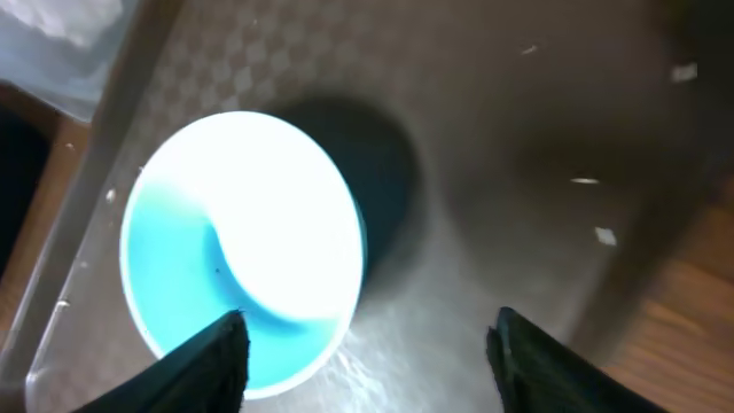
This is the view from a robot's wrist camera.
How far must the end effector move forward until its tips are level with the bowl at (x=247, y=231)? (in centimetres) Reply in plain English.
11.0 cm along the approach axis.

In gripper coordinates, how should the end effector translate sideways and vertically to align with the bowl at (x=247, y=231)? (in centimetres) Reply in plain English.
It's 6.5 cm left and 2.8 cm down in the gripper's frame.

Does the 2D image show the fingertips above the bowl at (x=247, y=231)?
No.

